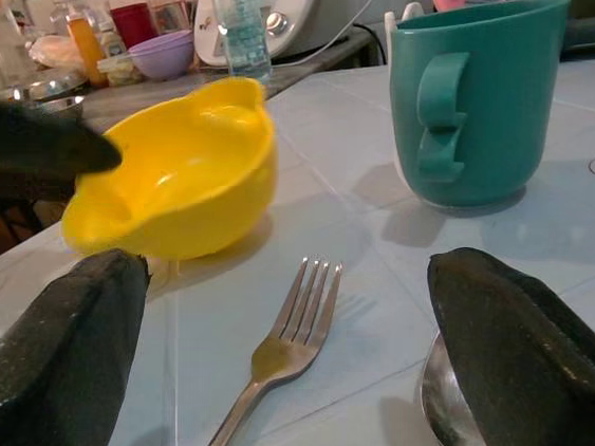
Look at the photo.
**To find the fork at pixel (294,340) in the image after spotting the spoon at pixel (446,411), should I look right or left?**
left

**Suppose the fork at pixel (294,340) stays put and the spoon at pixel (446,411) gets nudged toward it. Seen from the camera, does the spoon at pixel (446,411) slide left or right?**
left

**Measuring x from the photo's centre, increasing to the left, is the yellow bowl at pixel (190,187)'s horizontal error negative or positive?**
positive

